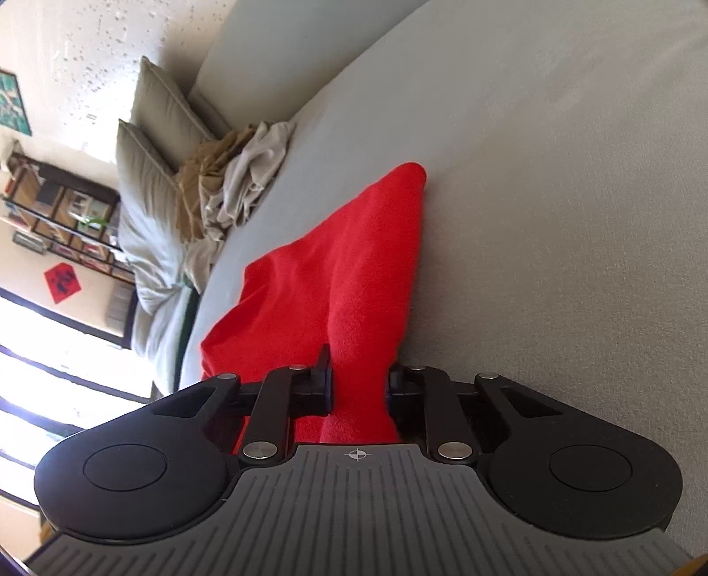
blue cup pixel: not visible
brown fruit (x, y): not visible
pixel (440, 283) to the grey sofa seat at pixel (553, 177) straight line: 2.9 inches
